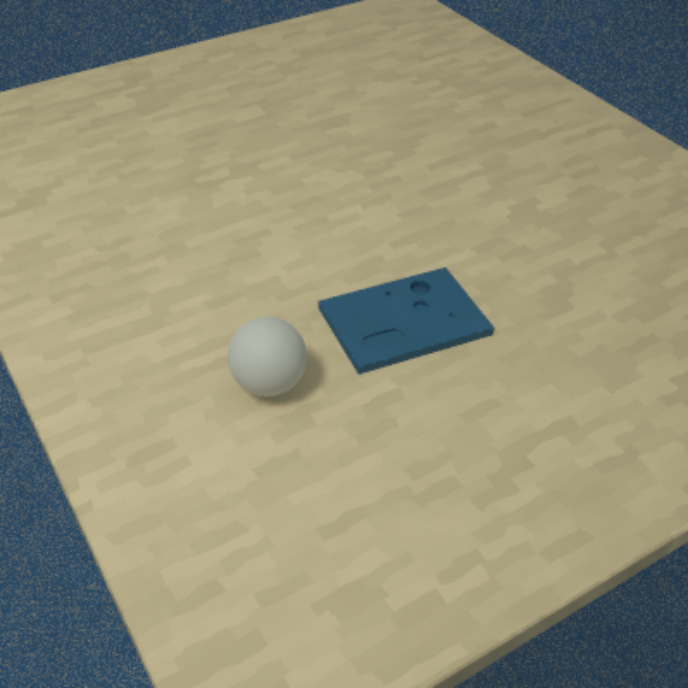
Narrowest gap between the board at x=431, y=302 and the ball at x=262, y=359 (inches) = 2.0 inches
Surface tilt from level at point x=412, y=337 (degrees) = 1°
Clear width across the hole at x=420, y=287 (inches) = 0.8 inches
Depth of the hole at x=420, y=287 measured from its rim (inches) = 0.3 inches
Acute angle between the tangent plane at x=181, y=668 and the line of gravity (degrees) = 90°
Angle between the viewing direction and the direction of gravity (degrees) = 45°
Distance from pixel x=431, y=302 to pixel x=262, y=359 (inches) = 8.5 inches
